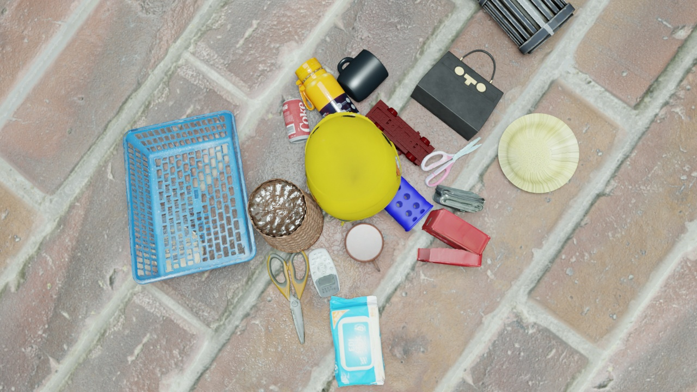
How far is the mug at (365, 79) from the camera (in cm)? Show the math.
Edges: (376, 56), (343, 89)
Physical size ≈ 10.9 cm
Size in the image = √((376 - 343)² + (89 - 56)²) = 47 px
Focal length ≈ 500 px
Depth = focal length · physical size / size in the image = 500 · 10.9 / 47 = 116.0 cm
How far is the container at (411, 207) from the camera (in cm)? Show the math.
Edges: (400, 177), (432, 207)
Physical size ≈ 10.1 cm
Size in the image = √((432 - 400)² + (207 - 177)²) = 44 px
Depth = focal length · physical size / size in the image = 500 · 10.1 / 44 = 114.8 cm
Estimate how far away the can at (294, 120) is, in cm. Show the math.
Edges: (292, 99), (301, 142)
Physical size ≈ 10.4 cm
Size in the image = √((301 - 292)² + (142 - 99)²) = 44 px
Depth = focal length · physical size / size in the image = 500 · 10.4 / 44 = 118.2 cm
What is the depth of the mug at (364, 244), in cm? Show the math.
Edges: (354, 225), (379, 271)
Physical size ≈ 12.1 cm
Size in the image = √((379 - 354)² + (271 - 225)²) = 52 px
Depth = focal length · physical size / size in the image = 500 · 12.1 / 52 = 116.3 cm
